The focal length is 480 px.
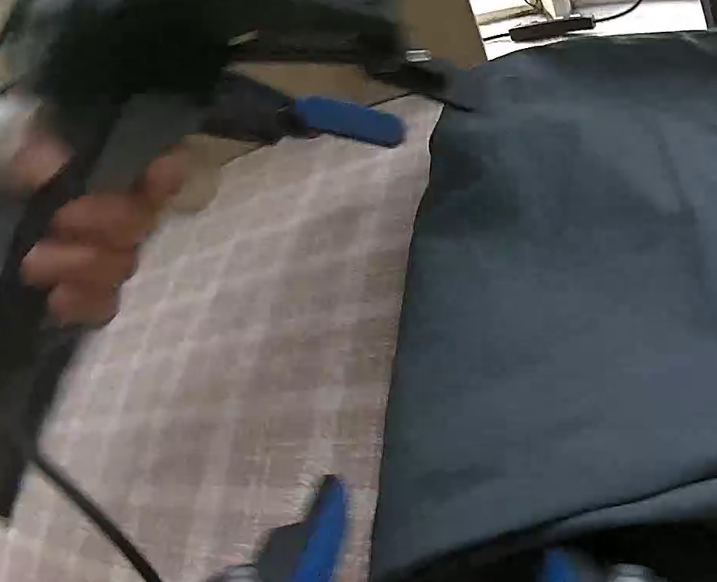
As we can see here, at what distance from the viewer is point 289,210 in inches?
12.61

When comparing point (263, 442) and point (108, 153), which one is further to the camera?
point (263, 442)

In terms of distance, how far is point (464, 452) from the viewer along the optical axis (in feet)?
0.383

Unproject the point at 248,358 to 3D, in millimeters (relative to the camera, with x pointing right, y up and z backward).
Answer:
(-56, -33, -236)

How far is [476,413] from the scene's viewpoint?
0.407 ft

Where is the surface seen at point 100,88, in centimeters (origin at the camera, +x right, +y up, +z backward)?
(-7.0, 5.5, -10.6)

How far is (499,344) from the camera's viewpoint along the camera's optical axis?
0.453ft

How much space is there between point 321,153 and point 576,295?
26.6 centimetres

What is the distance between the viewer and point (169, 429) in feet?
0.755

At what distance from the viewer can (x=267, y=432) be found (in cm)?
19.7

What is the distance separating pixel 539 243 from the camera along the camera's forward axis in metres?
0.160

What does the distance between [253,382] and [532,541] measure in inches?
6.35

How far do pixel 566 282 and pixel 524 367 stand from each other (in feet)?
0.119

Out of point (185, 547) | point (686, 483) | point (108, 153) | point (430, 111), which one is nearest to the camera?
point (686, 483)

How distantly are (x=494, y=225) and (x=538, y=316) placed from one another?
0.048 meters

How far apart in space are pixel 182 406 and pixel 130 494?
0.183 ft

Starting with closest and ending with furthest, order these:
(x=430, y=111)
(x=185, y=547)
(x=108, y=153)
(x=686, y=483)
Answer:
(x=686, y=483), (x=108, y=153), (x=185, y=547), (x=430, y=111)

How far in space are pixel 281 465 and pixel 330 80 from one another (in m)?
0.301

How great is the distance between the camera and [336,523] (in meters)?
0.099

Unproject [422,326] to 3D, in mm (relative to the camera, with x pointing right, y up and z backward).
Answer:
(21, -12, -159)

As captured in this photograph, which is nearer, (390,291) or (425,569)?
(425,569)

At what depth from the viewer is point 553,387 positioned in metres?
0.118

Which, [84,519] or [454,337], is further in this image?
[84,519]
